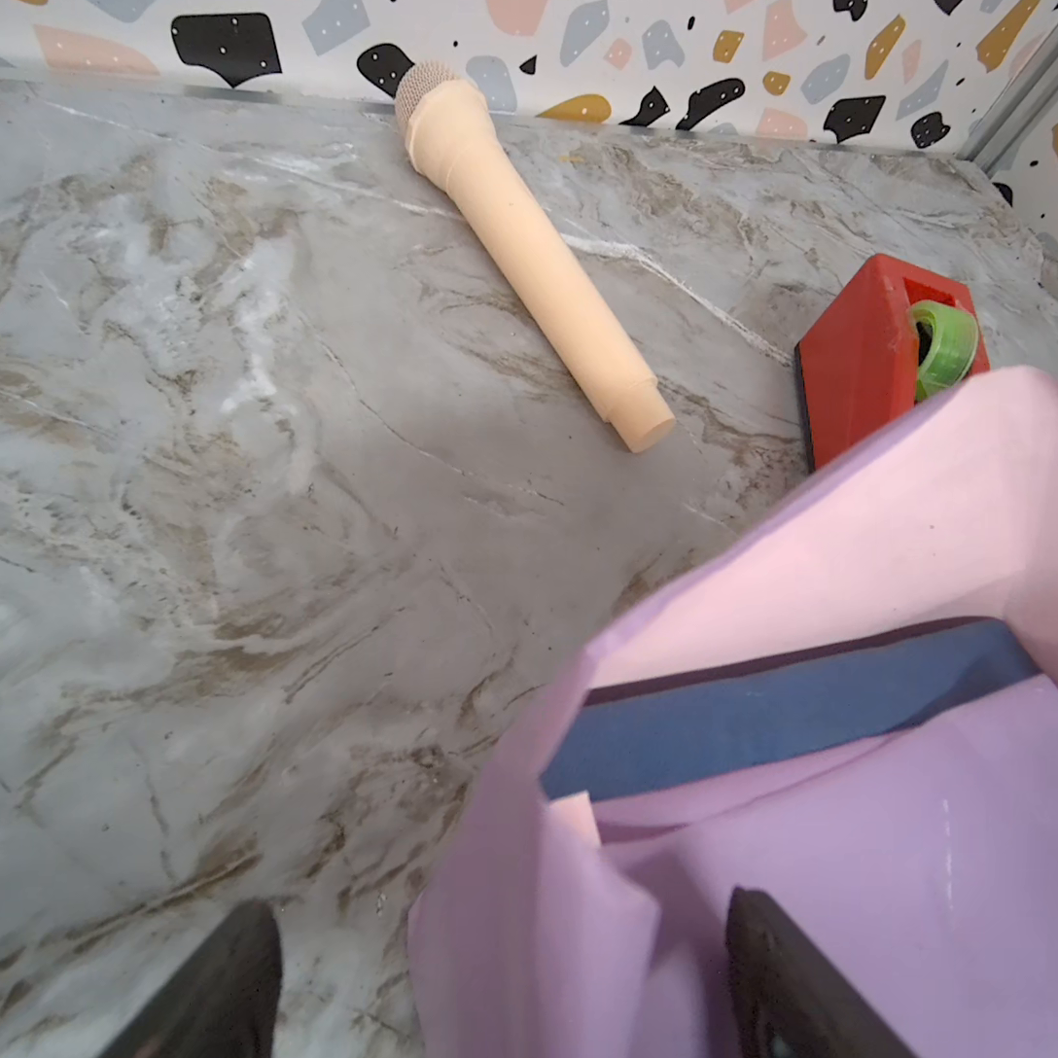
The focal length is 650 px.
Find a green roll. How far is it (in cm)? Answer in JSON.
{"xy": [949, 327], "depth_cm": 30.1}
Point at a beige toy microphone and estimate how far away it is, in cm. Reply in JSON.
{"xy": [443, 120], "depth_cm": 33.8}
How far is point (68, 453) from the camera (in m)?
0.247
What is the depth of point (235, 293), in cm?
30.2
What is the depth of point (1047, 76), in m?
0.570
